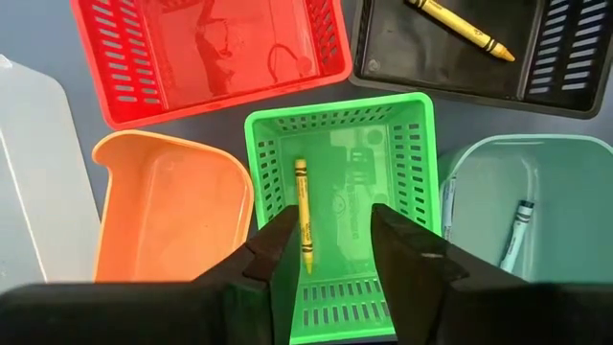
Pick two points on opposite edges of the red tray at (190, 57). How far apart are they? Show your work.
Real size ≈ 15.3 cm
Opposite edges: (89, 64), (351, 64)
Size in the image = 351 − 89 = 262 px
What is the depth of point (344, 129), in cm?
24.1
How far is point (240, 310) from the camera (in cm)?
4.2
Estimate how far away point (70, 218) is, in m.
0.217
